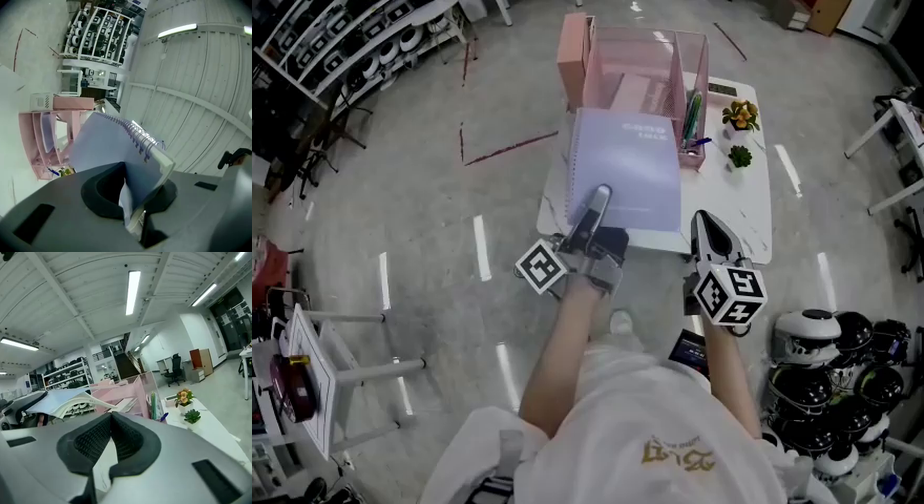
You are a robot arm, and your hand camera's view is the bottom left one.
Operator: What's the distance from my viewpoint to the spot at (108, 321)?
(A) 3.84 m
(B) 2.57 m
(C) 1.72 m
(D) 1.15 m
Robot: B
Operator: Estimate the distance from the camera to the spot at (138, 344).
(A) 3.38 m
(B) 2.17 m
(C) 5.26 m
Robot: C
Operator: At what distance from the camera does the spot at (80, 344) appear?
(A) 5.36 m
(B) 3.07 m
Robot: B
